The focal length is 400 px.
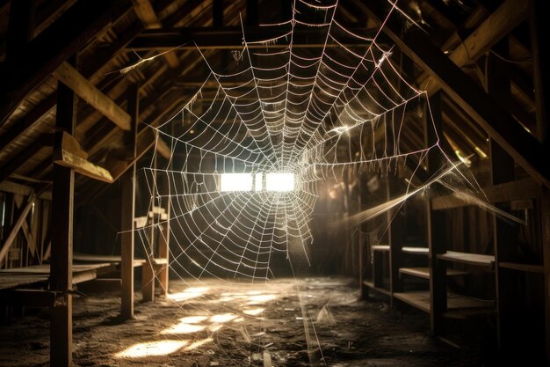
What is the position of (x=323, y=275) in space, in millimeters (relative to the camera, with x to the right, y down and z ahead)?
(1661, 3143, 13562)

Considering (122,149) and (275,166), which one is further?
(275,166)

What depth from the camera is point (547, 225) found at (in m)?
3.03

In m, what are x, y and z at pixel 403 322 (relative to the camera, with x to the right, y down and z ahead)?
(2.15, 2.32, 6.66)

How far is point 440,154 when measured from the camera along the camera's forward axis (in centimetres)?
599

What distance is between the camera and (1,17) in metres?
4.52

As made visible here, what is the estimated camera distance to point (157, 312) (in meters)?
7.49

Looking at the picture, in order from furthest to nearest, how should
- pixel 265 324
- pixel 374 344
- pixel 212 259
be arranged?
pixel 212 259 > pixel 265 324 > pixel 374 344

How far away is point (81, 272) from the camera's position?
5.94m

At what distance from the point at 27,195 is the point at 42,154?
1.24 m

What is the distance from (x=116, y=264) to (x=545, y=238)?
7083 millimetres

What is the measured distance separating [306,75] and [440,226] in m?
4.22

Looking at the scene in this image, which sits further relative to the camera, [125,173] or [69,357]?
[125,173]

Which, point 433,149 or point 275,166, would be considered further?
point 275,166

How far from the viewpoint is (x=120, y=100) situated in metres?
7.54

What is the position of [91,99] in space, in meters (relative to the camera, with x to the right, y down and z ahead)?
(-2.52, -1.15, 5.47)

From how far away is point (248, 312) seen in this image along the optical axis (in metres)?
7.45

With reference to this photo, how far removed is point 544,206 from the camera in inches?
121

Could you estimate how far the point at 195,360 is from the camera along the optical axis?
15.5 feet

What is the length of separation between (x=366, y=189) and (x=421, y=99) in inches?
142

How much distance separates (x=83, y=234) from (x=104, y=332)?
7.19 metres

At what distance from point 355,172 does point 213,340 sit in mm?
5608

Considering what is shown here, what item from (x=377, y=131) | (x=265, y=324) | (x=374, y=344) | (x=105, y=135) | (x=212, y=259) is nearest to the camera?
(x=374, y=344)
